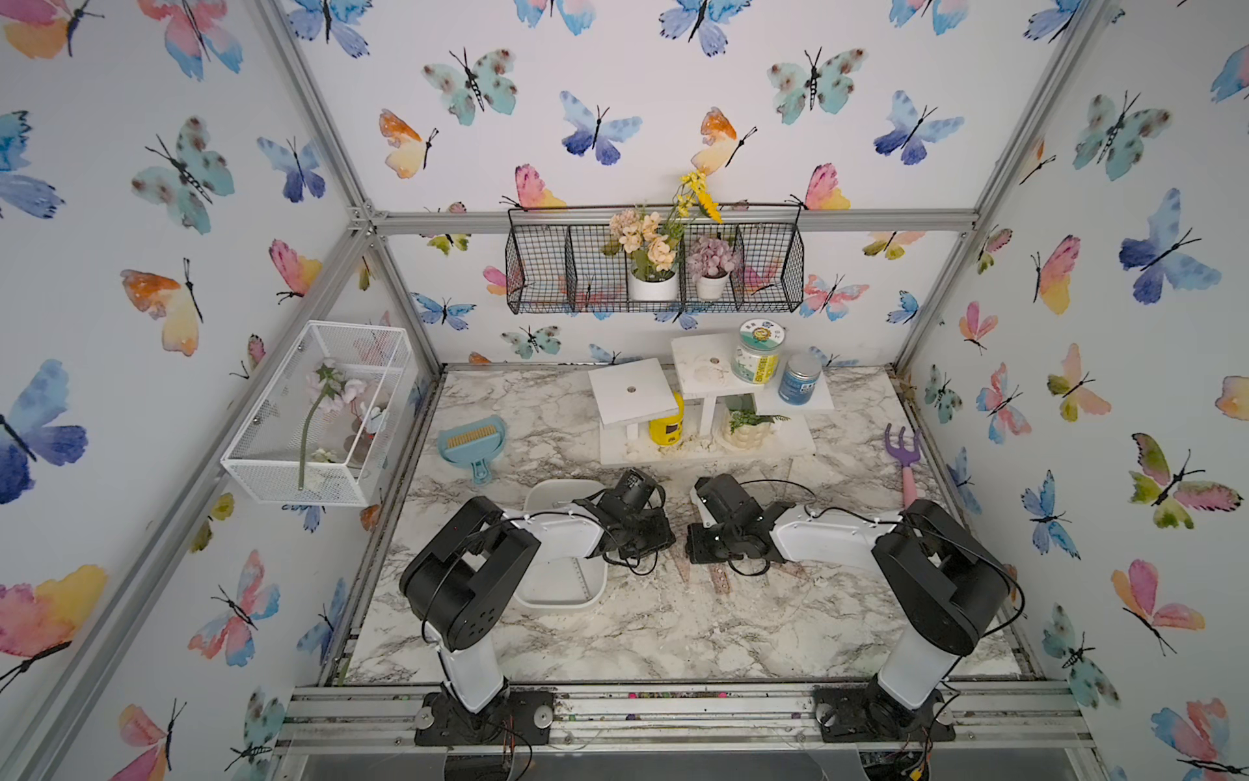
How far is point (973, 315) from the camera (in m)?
1.01
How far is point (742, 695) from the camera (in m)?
0.78
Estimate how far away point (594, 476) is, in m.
1.04
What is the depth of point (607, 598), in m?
0.88
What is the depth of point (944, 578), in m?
0.48
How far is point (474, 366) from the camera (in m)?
1.27
